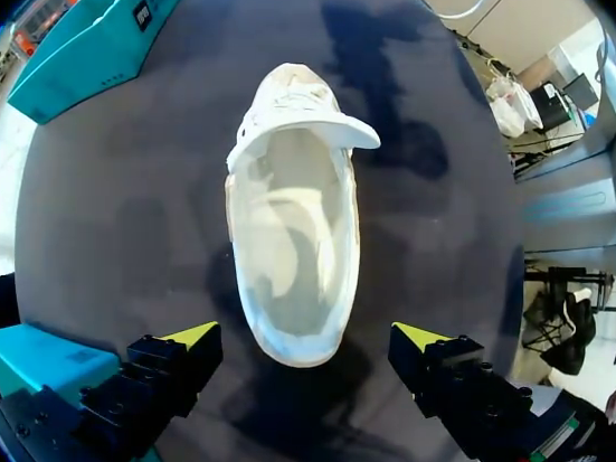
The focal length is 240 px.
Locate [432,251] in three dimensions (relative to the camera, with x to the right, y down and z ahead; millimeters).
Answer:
(153, 24, 264)

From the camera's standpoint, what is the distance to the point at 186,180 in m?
0.238

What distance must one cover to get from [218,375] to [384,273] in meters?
0.221

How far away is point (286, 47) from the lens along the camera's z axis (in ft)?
0.906

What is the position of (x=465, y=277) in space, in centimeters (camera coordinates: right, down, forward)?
(21.5, 6.3, 26.7)

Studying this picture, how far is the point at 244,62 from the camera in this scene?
265mm

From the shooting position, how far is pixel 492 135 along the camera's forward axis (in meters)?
0.309

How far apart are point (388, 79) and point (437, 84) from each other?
0.106m

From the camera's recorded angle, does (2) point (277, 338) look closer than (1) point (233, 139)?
Yes

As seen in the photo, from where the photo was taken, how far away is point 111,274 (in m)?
0.212

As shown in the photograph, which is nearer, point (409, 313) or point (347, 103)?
point (409, 313)

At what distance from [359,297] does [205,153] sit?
23.7 cm

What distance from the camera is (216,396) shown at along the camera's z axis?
212mm

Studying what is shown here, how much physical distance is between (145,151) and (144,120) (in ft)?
0.175

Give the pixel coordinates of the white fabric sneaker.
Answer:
[294,243]

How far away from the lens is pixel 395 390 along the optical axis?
0.780ft

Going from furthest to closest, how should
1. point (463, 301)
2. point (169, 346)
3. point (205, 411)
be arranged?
1. point (463, 301)
2. point (205, 411)
3. point (169, 346)

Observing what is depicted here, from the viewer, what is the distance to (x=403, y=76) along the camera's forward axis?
0.966ft
